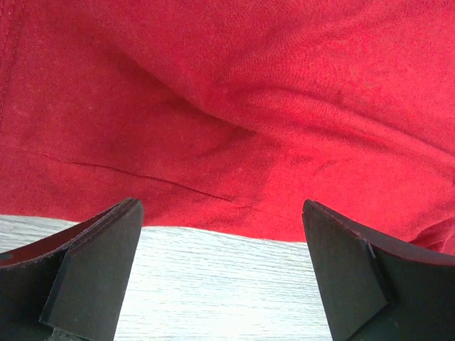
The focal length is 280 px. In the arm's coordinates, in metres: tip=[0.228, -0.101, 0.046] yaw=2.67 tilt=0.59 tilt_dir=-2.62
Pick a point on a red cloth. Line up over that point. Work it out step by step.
Red cloth: at (218, 111)
Spot straight below the gripper: (204, 181)
Offset right in the image ~ 0.008 m
Offset up in the image ~ 0.044 m
Image right, in the arm's axes = (cos(yaw), sin(yaw)) = (cos(2.67), sin(2.67)) = (-0.891, 0.454)
Image up, in the arm's axes = (-sin(yaw), cos(yaw)) = (-0.454, -0.891)
Move = offset right * image right + offset up * image up = 0.008 * (-0.891, 0.454) + 0.044 * (-0.454, -0.891) = (-0.027, -0.036) m
Target = tip + move = (0.228, -0.101) + (-0.027, -0.036) = (0.201, -0.137) m
Distance to move = sqrt((-0.027)**2 + (-0.036)**2) = 0.045 m
Lined up to begin with (within 0.02 m)? 0.045 >= 0.02, so no
